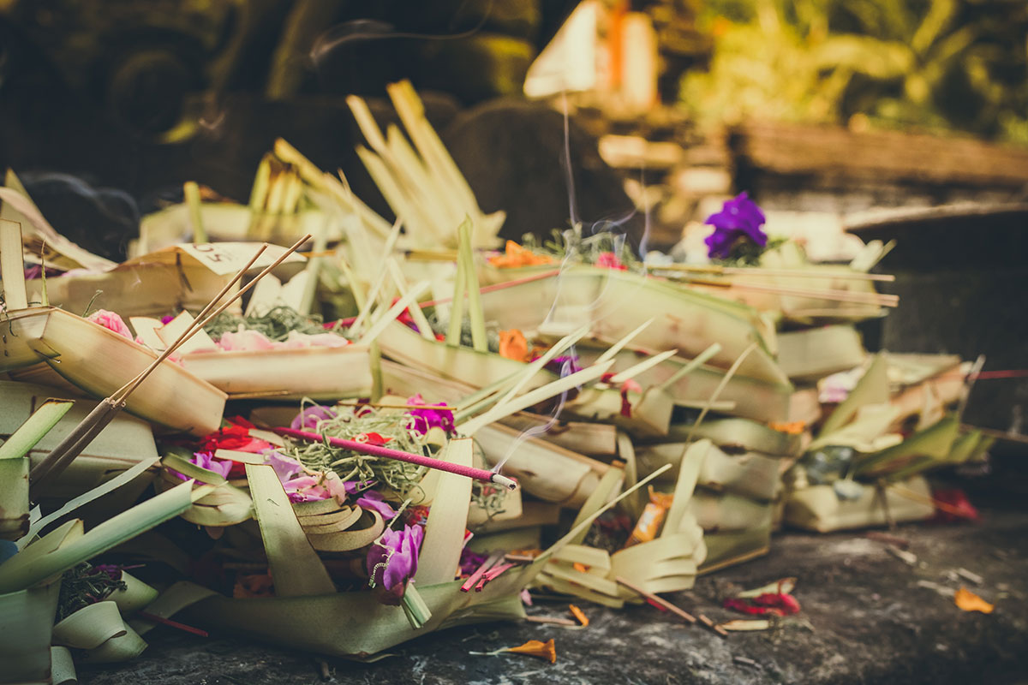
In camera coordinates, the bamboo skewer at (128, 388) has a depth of three hundred seventy-three millimetres.
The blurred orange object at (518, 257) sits six hundred thirty-three millimetres from the camera.
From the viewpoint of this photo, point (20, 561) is three hundred fifty-seven millimetres away.
